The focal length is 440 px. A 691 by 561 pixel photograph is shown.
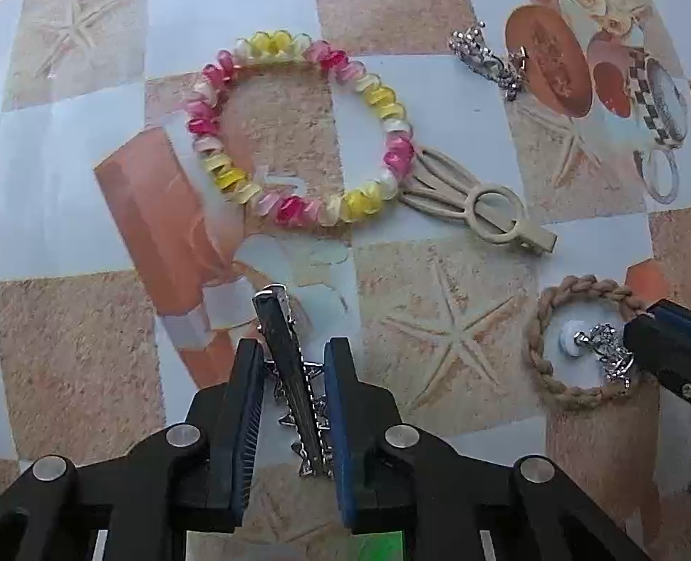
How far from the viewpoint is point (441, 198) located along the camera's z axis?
140 mm

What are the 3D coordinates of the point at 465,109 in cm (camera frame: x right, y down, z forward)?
(4.4, -6.0, 14.4)

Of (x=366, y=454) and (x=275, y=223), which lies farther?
(x=275, y=223)

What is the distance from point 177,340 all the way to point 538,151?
0.467 ft

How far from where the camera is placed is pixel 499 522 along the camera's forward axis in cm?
7.0

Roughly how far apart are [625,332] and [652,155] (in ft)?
0.263

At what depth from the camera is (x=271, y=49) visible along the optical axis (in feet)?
0.426

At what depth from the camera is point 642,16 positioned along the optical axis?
16.1 centimetres

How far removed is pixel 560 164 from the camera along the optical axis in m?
0.148

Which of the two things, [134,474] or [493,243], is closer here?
[134,474]

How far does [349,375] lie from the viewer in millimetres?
105

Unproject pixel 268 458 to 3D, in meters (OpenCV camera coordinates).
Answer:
(-0.023, 0.057, 0.132)

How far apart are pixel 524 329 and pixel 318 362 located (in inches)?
2.81

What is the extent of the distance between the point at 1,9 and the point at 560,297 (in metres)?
0.261

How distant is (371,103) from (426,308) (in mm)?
70

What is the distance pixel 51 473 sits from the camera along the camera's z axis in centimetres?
6.1

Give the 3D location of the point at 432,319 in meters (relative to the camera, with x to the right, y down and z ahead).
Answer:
(0.028, 0.013, 0.140)

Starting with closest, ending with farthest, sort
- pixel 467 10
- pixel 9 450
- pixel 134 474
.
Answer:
1. pixel 134 474
2. pixel 9 450
3. pixel 467 10

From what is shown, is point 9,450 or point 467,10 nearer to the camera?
point 9,450

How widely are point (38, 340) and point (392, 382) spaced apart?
0.120 m

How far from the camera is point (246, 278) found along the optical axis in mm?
133

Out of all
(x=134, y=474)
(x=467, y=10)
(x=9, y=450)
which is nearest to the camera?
(x=134, y=474)

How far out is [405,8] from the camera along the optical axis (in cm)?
14.4
